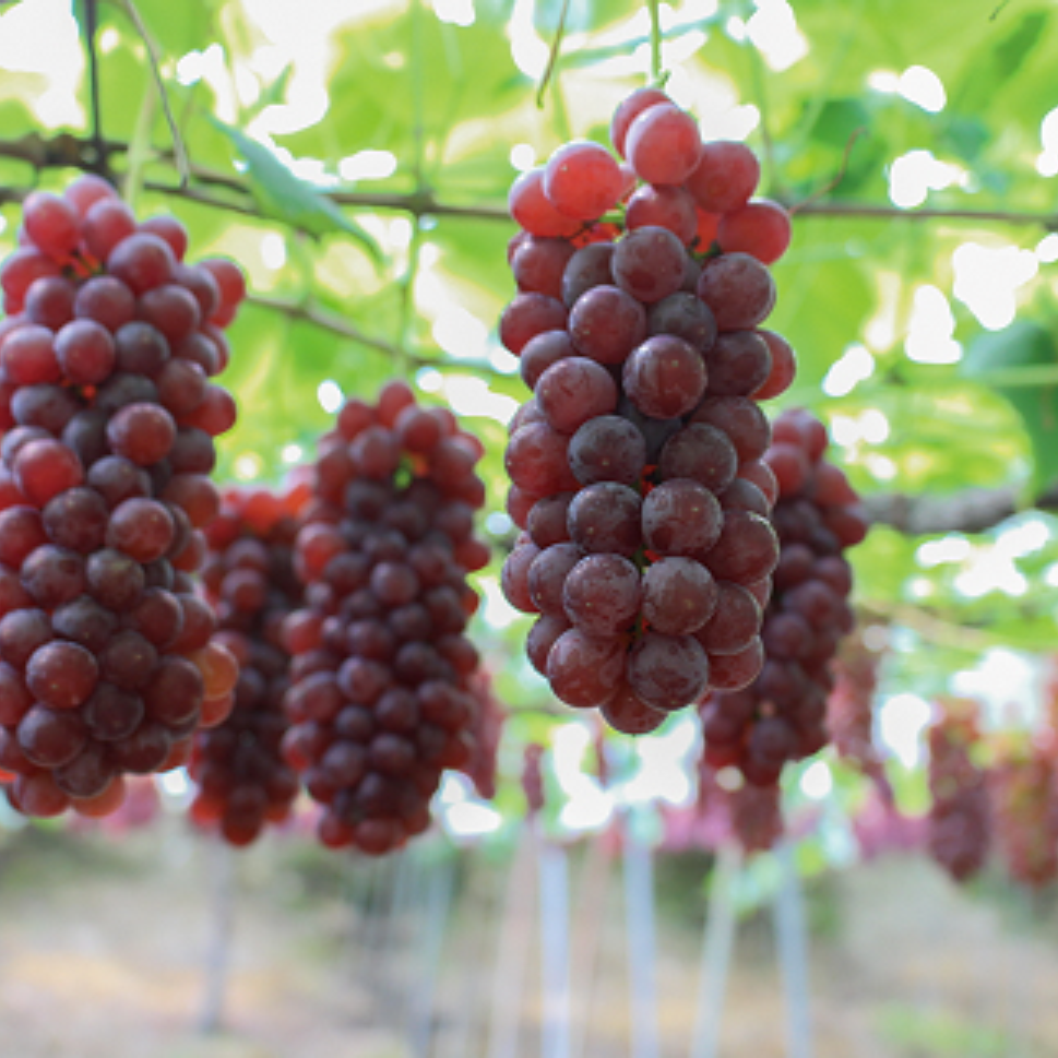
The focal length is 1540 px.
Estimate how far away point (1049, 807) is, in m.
2.149
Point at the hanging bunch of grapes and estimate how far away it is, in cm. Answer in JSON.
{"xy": [643, 411], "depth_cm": 45.6}
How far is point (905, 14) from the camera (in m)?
0.802
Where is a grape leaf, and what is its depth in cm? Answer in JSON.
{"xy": [1053, 401], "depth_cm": 86.4}
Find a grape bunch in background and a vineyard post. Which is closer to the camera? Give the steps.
Grape bunch in background: pixel (90, 506), depth ≈ 53.2 cm
Vineyard post: pixel (217, 935), depth ≈ 416.8 cm
Comparison: 53.2 < 416.8
Closer to the camera: grape bunch in background
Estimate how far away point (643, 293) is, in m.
0.463
